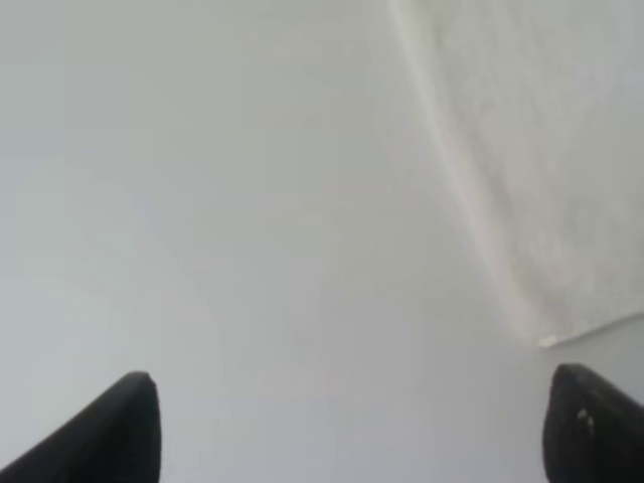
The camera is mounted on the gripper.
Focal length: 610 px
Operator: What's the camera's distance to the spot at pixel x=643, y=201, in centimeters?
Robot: roughly 36.9 cm
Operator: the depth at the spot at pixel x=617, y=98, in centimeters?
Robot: roughly 37.9 cm
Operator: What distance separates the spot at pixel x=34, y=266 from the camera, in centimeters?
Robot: roughly 37.4 cm
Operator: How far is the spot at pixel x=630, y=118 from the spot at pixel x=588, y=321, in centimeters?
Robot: roughly 12.8 cm
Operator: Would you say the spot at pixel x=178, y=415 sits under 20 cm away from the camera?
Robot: no
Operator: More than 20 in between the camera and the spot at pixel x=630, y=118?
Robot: no
